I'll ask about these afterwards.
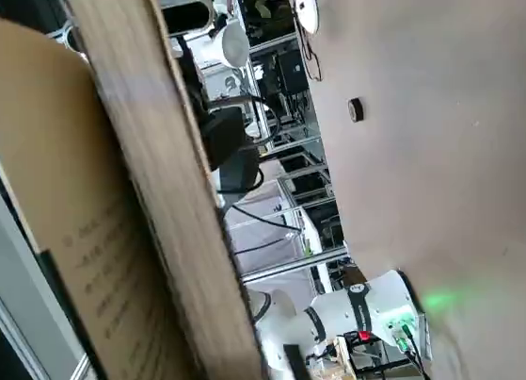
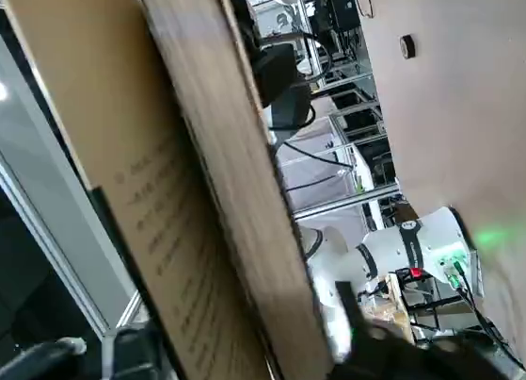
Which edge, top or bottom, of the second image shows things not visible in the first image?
Bottom.
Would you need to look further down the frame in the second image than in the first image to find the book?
No.
